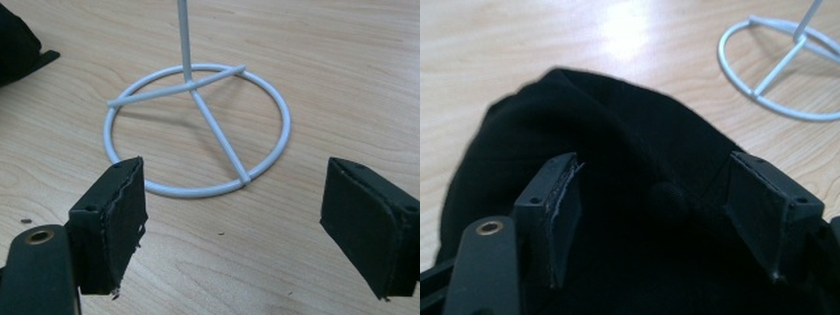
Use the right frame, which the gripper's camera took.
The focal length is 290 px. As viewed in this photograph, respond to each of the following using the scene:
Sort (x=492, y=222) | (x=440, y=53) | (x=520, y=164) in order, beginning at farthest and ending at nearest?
1. (x=440, y=53)
2. (x=520, y=164)
3. (x=492, y=222)

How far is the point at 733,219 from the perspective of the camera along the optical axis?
100mm

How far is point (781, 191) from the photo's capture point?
0.074m

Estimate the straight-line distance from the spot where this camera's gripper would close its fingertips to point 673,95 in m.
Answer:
0.141

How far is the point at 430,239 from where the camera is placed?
0.517 feet

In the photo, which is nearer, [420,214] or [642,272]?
[642,272]

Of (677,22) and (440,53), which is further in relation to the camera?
(677,22)

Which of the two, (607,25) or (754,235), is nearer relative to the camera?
(754,235)

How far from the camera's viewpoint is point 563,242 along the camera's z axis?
0.082 m

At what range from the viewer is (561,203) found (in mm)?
83

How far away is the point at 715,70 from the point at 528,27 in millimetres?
181

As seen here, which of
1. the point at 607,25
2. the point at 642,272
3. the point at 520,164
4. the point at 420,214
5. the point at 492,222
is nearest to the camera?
the point at 492,222

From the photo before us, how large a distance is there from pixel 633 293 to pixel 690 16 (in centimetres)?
28.2

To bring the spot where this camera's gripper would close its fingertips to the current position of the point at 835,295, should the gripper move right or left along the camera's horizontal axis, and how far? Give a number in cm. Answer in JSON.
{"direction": "right", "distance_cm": 3.4}

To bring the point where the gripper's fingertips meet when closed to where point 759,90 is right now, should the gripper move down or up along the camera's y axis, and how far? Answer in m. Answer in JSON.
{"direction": "up", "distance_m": 0.064}

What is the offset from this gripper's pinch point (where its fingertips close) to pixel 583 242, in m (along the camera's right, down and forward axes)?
(-0.027, 0.029, 0.008)

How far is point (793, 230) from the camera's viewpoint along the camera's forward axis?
0.232 feet

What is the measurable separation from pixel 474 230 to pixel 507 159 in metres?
0.050

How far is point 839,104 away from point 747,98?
0.085 metres

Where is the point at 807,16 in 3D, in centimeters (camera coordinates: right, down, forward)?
(14.5, -11.5, 23.4)

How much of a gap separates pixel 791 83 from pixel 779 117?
4.9 cm

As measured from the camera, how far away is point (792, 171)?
0.688 ft

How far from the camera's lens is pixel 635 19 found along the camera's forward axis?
0.292m

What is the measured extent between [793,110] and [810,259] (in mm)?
201

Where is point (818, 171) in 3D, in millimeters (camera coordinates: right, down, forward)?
(139, 10, 212)

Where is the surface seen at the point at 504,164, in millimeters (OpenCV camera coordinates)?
(-48, 3, 109)

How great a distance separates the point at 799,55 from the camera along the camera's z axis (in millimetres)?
286
